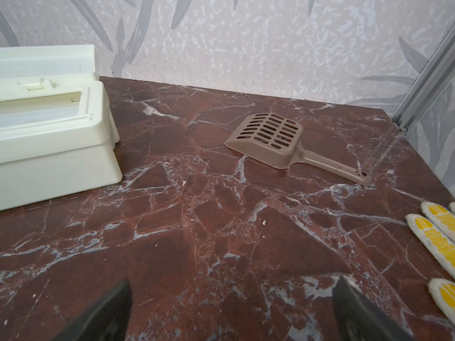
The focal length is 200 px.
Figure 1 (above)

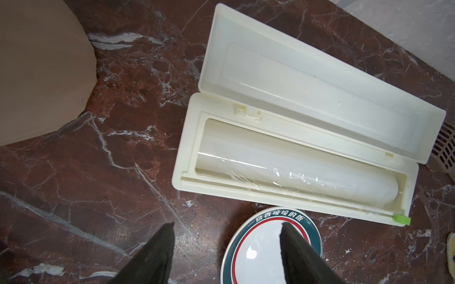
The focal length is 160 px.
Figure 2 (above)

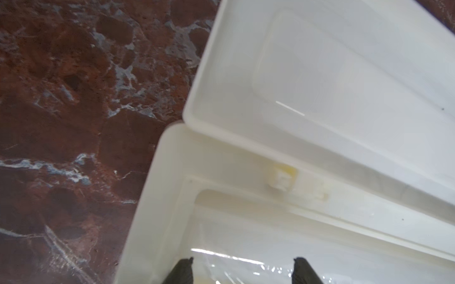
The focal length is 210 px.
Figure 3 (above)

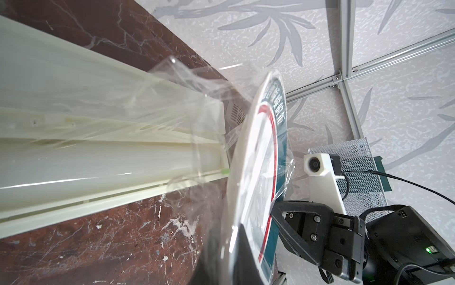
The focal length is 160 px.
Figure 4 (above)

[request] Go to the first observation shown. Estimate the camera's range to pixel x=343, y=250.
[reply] 19.7cm.
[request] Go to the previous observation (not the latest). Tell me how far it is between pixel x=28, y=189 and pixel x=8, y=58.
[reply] 7.3cm.
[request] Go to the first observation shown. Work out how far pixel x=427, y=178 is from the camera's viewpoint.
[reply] 27.3cm.
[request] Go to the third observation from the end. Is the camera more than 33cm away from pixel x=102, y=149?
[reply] Nope.
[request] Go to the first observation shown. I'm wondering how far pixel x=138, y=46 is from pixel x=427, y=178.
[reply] 52.5cm.
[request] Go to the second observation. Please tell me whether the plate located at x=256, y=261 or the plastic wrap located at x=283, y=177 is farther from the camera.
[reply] The plate.
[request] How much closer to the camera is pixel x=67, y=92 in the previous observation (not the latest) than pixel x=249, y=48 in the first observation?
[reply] 24.1cm.
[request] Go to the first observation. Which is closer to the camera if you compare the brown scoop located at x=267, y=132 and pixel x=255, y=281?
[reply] Pixel x=255, y=281.
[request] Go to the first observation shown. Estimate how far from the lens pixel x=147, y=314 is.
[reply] 15.3cm.
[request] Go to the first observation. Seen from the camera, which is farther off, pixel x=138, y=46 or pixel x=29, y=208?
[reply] Pixel x=138, y=46.
